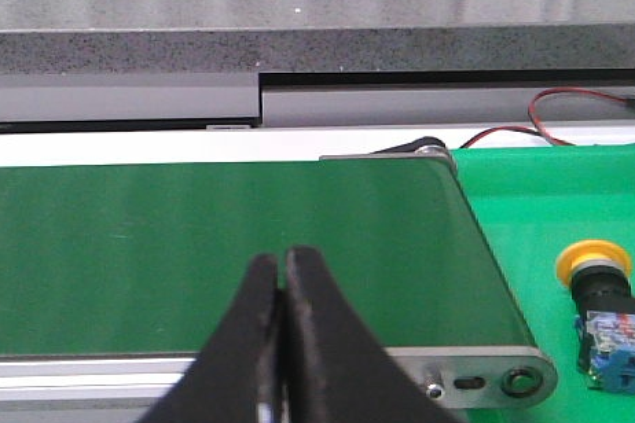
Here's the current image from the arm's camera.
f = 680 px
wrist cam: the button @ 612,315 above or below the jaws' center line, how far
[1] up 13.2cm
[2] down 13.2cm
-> 2
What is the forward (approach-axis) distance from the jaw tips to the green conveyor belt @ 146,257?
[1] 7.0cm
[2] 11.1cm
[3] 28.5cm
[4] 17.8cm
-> 4
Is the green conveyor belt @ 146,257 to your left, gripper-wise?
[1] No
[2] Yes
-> 2
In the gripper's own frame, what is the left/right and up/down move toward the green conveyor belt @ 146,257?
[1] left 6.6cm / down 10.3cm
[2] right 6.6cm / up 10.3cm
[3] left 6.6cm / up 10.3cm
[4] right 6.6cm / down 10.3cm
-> 1
